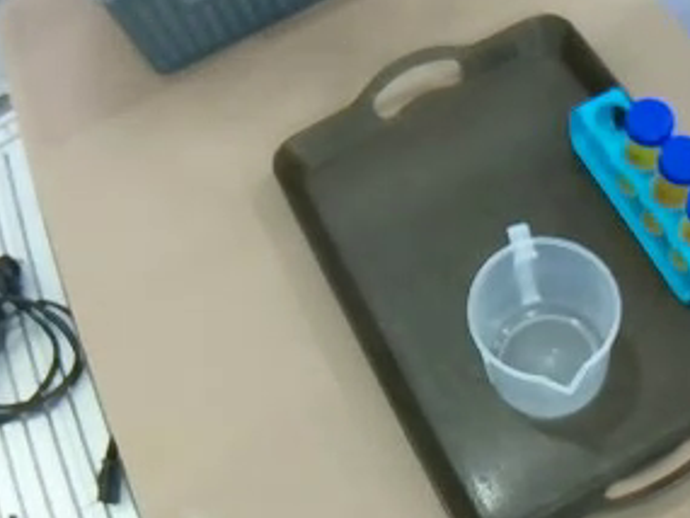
<question>Tell me how far into the scene the spot at pixel (x=47, y=100) sits, measured from the camera.
A: 87.8 cm B: 189.8 cm</question>
<answer>A: 87.8 cm</answer>
<question>Can you tell how far the spot at pixel (x=308, y=18) is from the camera?
A: 21.9 cm B: 83.8 cm C: 42.9 cm</question>
<answer>B: 83.8 cm</answer>
<question>Going by depth from the camera, is the spot at pixel (x=153, y=163) the nearer one relative to the spot at pixel (x=313, y=417)?
A: Yes B: No</question>
<answer>B: No</answer>
<question>Can you tell how far the spot at pixel (x=223, y=446) is from the camera?
A: 11.6 cm B: 67.1 cm C: 37.4 cm D: 20.9 cm</question>
<answer>B: 67.1 cm</answer>
<question>depth of the spot at pixel (x=475, y=487)
A: 60.6 cm B: 108.1 cm</question>
<answer>A: 60.6 cm</answer>
<question>Estimate the camera's range to the spot at pixel (x=340, y=296).
A: 14.6 cm B: 31.2 cm C: 66.4 cm</question>
<answer>C: 66.4 cm</answer>
<question>distance the spot at pixel (x=223, y=446) and the spot at pixel (x=308, y=18)
A: 20.3 cm B: 41.8 cm</question>
<answer>B: 41.8 cm</answer>
